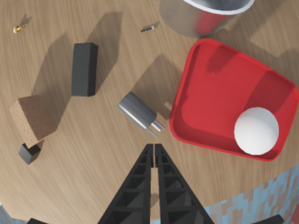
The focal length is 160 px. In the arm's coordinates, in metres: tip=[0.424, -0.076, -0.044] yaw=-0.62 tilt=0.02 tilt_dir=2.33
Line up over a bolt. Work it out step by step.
Bolt: pixel (147, 29)
Spot straight below the gripper: (154, 133)
Offset right in the image: about -0.006 m
Offset up in the image: about 0.126 m
Image right, in the arm's axes = (cos(yaw), sin(yaw)) = (cos(-0.62), sin(-0.62)) = (0.814, -0.581)
Image up, in the arm's axes = (-sin(yaw), cos(yaw)) = (0.581, 0.814)
Move = offset right * image right + offset up * image up = -0.006 * (0.814, -0.581) + 0.126 * (0.581, 0.814) = (0.068, 0.106) m
New position = tip + move = (0.424, -0.076) + (0.068, 0.106) = (0.492, 0.030) m
Distance to move = sqrt(0.068^2 + 0.106^2) = 0.126 m
Lined up before the move (within 0.02 m)? 0.126 >= 0.02, so no
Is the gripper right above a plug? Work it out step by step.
Plug: pixel (139, 112)
Spot straight below the gripper: (154, 133)
Offset right in the image: about -0.015 m
Offset up in the image: about 0.031 m
Image right, in the arm's axes = (cos(yaw), sin(yaw)) = (cos(-0.62), sin(-0.62)) = (0.814, -0.581)
Image up, in the arm's axes = (-sin(yaw), cos(yaw)) = (0.581, 0.814)
Move = offset right * image right + offset up * image up = -0.015 * (0.814, -0.581) + 0.031 * (0.581, 0.814) = (0.006, 0.034) m
New position = tip + move = (0.424, -0.076) + (0.006, 0.034) = (0.430, -0.042) m
Distance to move = sqrt(0.006^2 + 0.034^2) = 0.035 m
Lined up (within 0.02 m)? 0.035 >= 0.02, so no
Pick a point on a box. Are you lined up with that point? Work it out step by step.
Box: pixel (31, 119)
Spot straight below the gripper: (154, 133)
Offset right in the image: about -0.154 m
Offset up in the image: about 0.028 m
Image right, in the arm's axes = (cos(yaw), sin(yaw)) = (cos(-0.62), sin(-0.62)) = (0.814, -0.581)
Image up, in the arm's axes = (-sin(yaw), cos(yaw)) = (0.581, 0.814)
Move = offset right * image right + offset up * image up = -0.154 * (0.814, -0.581) + 0.028 * (0.581, 0.814) = (-0.109, 0.112) m
New position = tip + move = (0.424, -0.076) + (-0.109, 0.112) = (0.315, 0.036) m
Distance to move = sqrt((-0.109)^2 + 0.112^2) = 0.156 m
Lined up (within 0.02 m)? 0.156 >= 0.02, so no
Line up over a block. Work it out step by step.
Block: pixel (84, 69)
Spot straight below the gripper: (154, 133)
Offset right in the image: about -0.076 m
Offset up in the image: about 0.080 m
Image right, in the arm's axes = (cos(yaw), sin(yaw)) = (cos(-0.62), sin(-0.62)) = (0.814, -0.581)
Image up, in the arm's axes = (-sin(yaw), cos(yaw)) = (0.581, 0.814)
Move = offset right * image right + offset up * image up = -0.076 * (0.814, -0.581) + 0.080 * (0.581, 0.814) = (-0.015, 0.109) m
New position = tip + move = (0.424, -0.076) + (-0.015, 0.109) = (0.409, 0.033) m
Distance to move = sqrt((-0.015)^2 + 0.109^2) = 0.110 m
Lined up before the move (within 0.02 m)? 0.110 >= 0.02, so no
